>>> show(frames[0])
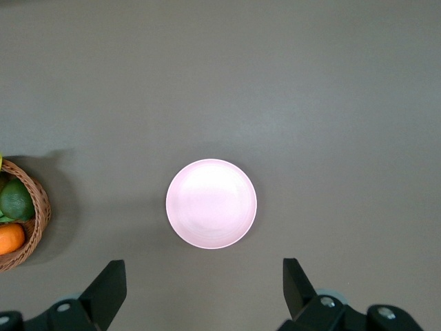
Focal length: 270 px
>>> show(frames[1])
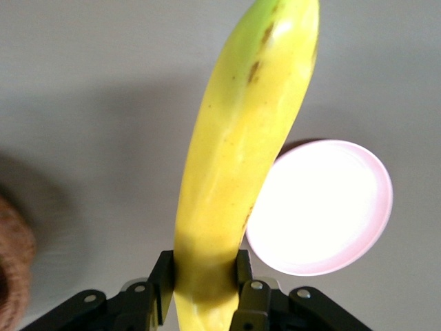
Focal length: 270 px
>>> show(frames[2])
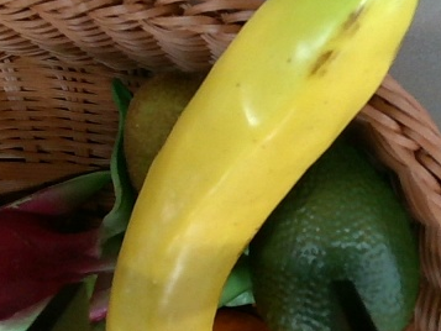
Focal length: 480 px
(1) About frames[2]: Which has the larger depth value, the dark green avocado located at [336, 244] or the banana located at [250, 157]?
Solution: The dark green avocado.
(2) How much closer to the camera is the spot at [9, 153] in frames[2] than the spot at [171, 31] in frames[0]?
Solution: 12.7 in.
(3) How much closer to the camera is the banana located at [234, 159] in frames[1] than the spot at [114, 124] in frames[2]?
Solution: 5.2 in.
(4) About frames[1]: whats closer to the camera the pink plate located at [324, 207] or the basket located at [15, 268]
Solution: The basket.
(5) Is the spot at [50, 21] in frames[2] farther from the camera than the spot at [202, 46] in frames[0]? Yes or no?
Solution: No.
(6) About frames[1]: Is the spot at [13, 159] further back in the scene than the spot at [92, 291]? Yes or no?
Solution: Yes.
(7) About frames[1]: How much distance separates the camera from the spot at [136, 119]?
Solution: About 12.1 in.
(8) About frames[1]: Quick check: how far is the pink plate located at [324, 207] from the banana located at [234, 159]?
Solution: About 11.5 in.
